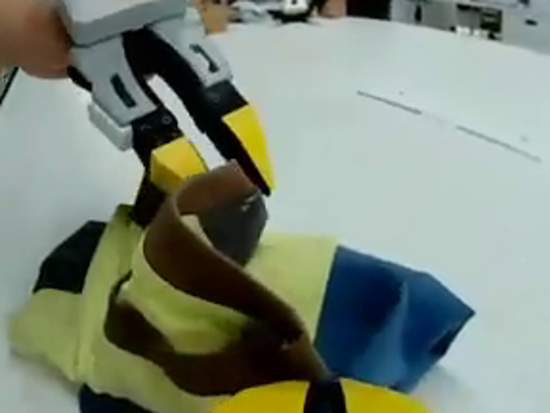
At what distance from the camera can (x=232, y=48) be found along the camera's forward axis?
0.915 meters

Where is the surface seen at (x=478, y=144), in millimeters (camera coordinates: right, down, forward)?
(216, -65, 388)

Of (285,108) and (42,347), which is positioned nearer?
(42,347)

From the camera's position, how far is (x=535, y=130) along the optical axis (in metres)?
0.402

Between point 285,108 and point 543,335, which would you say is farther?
point 285,108

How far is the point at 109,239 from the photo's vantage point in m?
0.219

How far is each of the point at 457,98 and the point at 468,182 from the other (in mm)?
233

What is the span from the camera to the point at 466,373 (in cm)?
18.0

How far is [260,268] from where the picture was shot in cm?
20.8

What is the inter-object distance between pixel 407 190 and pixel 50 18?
0.995 ft

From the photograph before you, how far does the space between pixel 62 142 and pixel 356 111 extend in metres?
0.418

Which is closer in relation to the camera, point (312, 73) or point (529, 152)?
point (529, 152)

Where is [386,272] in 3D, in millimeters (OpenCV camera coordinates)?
(52, 31, 183)

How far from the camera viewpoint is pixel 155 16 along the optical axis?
20.4cm

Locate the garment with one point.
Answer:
(258,274)

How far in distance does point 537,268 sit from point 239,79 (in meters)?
0.565

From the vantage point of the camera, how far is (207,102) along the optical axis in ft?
0.674

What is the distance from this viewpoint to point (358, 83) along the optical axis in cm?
58.9
